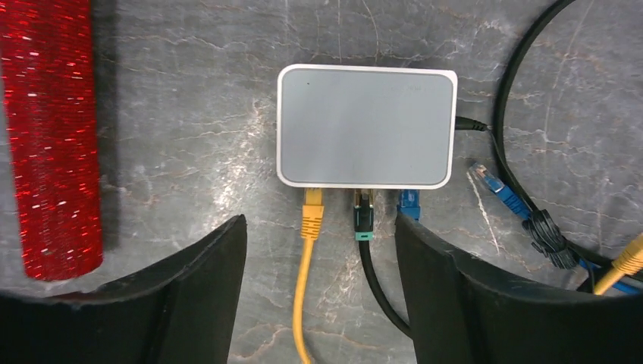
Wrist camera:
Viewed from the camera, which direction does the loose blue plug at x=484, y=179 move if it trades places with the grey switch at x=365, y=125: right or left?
left
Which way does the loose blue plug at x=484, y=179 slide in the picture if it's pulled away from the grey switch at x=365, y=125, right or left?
right
